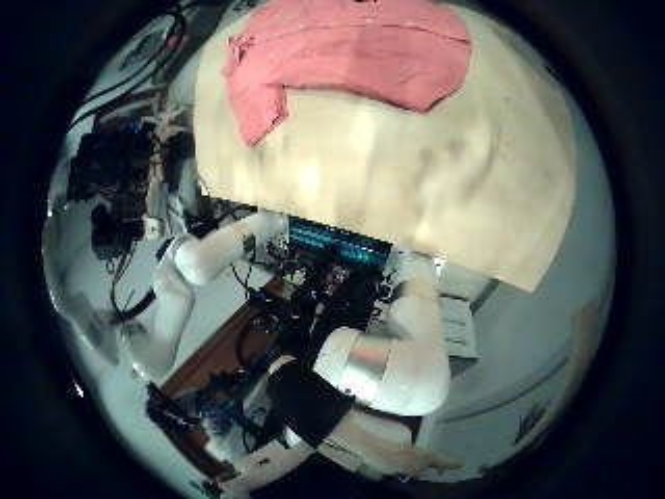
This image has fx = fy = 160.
### Of the two, the spot at column 275, row 287 and the spot at column 254, row 190, which one is farther back?
The spot at column 275, row 287, I'd say.

### camera to the spot at column 358, row 117 distance pls
Use millimeters.
About 235mm.

### Please report the distance between the lens and the spot at column 358, row 385. Use millimeters.
132mm from the camera.

### So is the spot at column 427, row 202 further from the camera than 200mm, would you say? (Y/N)
Y

### Would the spot at column 194, row 219 be farther from the viewpoint than the spot at column 323, row 358? (Y/N)
Y

### Between the spot at column 358, row 385 and the spot at column 275, row 287, how far is it, in millimeters?
roughly 1811mm

### How much is the distance from the spot at column 323, row 358 to the spot at column 427, row 202, in millimeters?
300mm

